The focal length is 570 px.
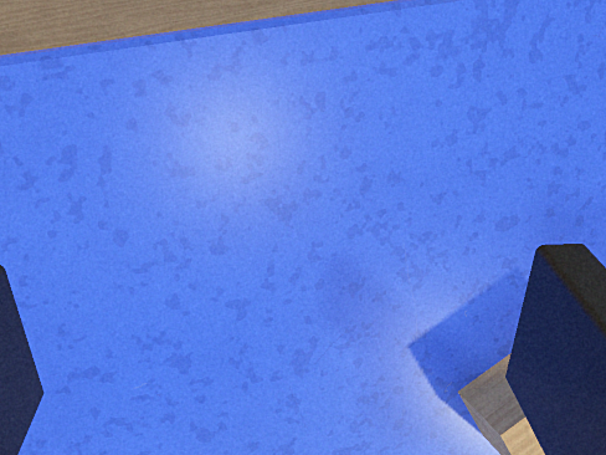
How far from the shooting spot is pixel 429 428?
248 mm

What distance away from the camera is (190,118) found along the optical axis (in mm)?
172

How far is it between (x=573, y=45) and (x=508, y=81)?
0.028 m

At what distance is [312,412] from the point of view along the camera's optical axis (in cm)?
22.4

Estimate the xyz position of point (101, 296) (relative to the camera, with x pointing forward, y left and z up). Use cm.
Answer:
(18.1, 6.5, -2.2)

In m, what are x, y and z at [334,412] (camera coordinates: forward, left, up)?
(0.228, -0.012, -0.073)

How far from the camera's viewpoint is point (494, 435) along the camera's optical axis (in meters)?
0.232

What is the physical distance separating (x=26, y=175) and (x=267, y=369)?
10.7cm

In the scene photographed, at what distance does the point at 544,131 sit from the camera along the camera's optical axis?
0.711 feet

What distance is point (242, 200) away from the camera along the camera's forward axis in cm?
18.6

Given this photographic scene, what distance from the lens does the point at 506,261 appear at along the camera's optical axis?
23.1cm

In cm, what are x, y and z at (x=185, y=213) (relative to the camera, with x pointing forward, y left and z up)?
(18.1, 3.8, 0.5)

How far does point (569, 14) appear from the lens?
20.4 cm

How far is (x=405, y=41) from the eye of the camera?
7.36 inches

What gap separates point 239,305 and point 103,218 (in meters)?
0.055
